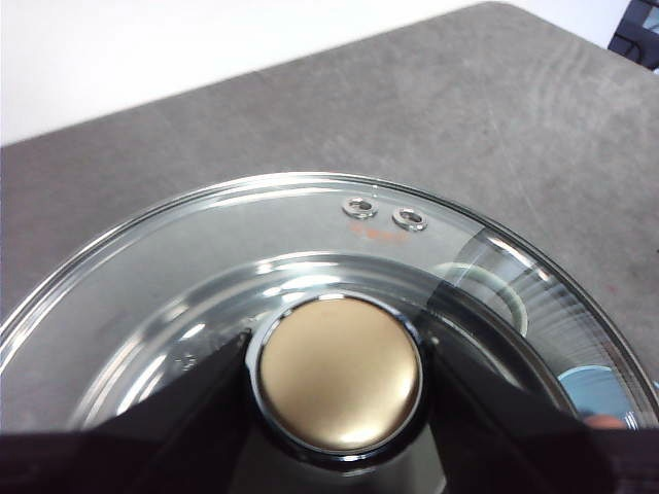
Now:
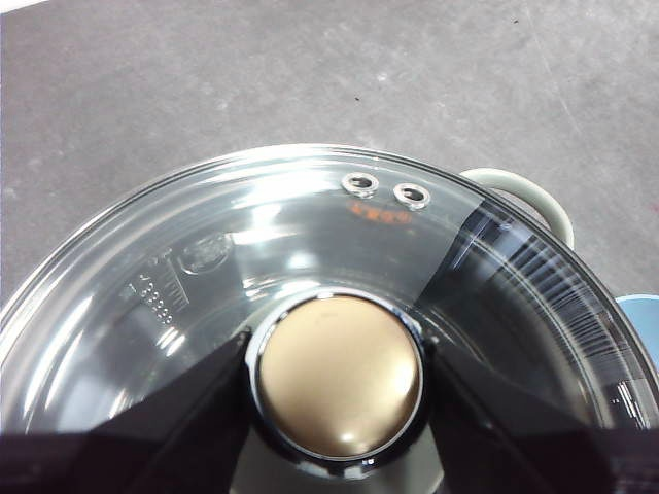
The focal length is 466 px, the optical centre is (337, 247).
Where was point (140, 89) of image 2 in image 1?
[170, 192]
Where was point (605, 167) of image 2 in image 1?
[566, 254]
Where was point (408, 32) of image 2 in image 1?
[394, 142]
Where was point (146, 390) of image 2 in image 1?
hidden
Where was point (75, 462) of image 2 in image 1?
on the gripper
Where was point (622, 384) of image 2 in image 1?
hidden
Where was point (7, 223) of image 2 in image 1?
hidden
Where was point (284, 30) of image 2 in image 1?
[291, 142]
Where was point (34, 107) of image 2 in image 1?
[78, 209]
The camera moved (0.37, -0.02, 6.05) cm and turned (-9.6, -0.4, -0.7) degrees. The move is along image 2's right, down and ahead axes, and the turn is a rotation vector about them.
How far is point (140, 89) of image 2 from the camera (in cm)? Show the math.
Match in image 1: (170, 192)
Lens distortion: small
Corrected for the turn = (170, 192) rotated by (9.6, 0.4, 0.7) degrees = (169, 109)
Shift in x = 169 - 140 = 29 px
Pixels from centre = 169 - 337 = -168 px
Depth = (focal length * move right - pixels from centre * move ahead) / shift = (466 * 0.37 - (-168) * 6.05) / 29 = (172.42 - (-1016.4)) / 29 = 1188.82 / 29 = 41.0 cm
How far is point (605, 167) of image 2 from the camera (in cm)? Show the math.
Match in image 1: (566, 254)
Lens distortion: small
Corrected for the turn = (566, 254) rotated by (9.6, 0.4, 0.7) degrees = (573, 178)
Shift in x = 573 - 605 = -32 px
Pixels from centre = 573 - 337 = 236 px
Depth = (focal length * move right - pixels from centre * move ahead) / shift = (466 * 0.37 - 236 * 6.05) / (-32) = (172.42 - 1427.8) / (-32) = -1255.38 / (-32) = 39.2 cm
